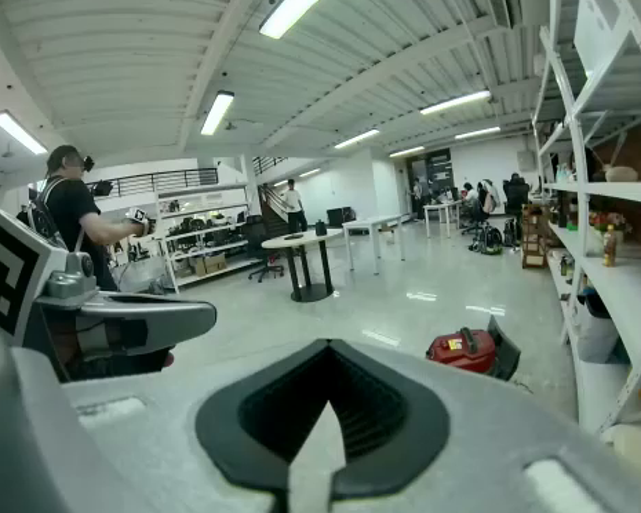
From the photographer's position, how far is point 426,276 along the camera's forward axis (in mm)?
2475

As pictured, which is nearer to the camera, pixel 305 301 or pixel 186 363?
pixel 186 363

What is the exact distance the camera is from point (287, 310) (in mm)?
2273

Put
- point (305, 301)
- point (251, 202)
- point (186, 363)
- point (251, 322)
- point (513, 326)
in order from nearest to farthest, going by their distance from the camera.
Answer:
1. point (513, 326)
2. point (186, 363)
3. point (251, 322)
4. point (305, 301)
5. point (251, 202)

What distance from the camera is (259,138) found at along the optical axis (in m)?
4.127

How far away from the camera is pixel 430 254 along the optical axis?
3.332 meters

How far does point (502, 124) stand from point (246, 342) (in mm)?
7048

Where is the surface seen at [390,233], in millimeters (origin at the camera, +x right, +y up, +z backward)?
(1605, 508, -4587)

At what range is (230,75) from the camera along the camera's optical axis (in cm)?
192.0

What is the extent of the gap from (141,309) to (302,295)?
2512 mm

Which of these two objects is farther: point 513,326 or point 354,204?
point 354,204

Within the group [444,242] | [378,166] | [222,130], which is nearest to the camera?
[222,130]

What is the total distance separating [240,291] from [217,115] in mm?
2502

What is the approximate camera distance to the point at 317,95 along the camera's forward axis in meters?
2.767

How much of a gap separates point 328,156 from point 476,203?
383.0 cm

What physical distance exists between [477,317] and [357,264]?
7.377ft

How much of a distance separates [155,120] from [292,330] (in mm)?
3598

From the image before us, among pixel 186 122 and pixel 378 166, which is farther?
pixel 378 166

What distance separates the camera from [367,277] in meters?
2.858

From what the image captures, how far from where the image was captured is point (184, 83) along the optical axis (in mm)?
1823

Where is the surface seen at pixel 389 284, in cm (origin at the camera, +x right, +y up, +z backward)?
(84.2, -35.5, -248.4)

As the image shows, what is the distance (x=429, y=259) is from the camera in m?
3.057

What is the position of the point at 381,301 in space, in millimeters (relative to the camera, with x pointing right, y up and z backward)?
(632, -477, -2130)
